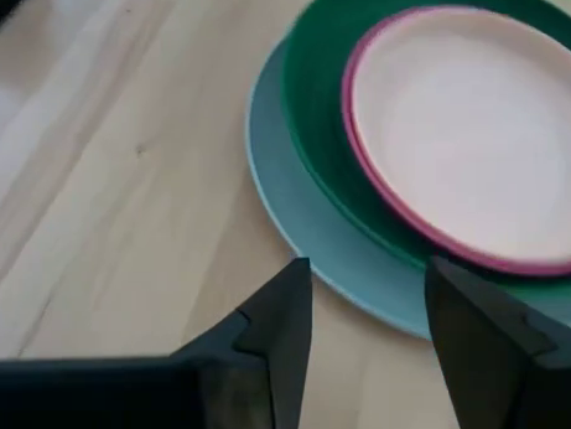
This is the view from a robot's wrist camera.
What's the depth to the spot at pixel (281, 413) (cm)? 7.0 cm
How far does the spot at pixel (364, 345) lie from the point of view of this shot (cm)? 20.4 cm
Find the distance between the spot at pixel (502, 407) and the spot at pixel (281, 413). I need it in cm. 3.8 cm
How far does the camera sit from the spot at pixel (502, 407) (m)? 0.064 m
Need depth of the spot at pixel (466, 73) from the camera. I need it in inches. 10.2 in
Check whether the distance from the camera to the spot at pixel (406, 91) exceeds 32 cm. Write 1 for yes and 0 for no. 0
